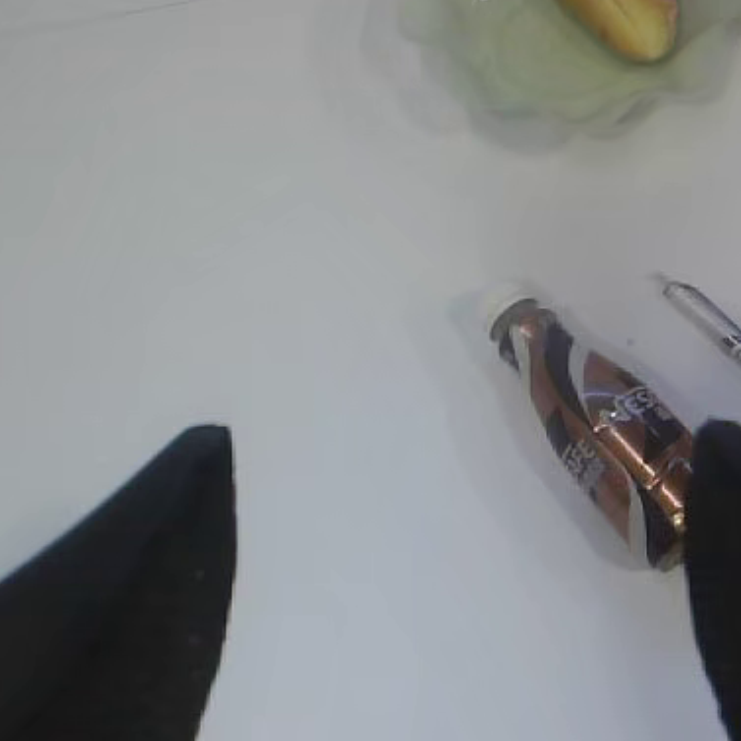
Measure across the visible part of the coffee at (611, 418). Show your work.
Real size ≈ 5.6 cm
Edges: (560, 459), (650, 389)
Size in pixels = sqrt((650 - 560)^2 + (459 - 389)^2) = 114 px
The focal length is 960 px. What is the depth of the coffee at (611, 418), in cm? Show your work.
Distance from the camera = focal length * real size / size in pixels = 960 * 5.6 / 114 = 47.2 cm
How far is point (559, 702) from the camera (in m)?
0.451
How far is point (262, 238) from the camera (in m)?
0.595
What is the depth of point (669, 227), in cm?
57.5
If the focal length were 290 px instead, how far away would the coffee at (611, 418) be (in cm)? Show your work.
Distance from the camera = focal length * real size / size in pixels = 290 * 5.6 / 114 = 14.2 cm
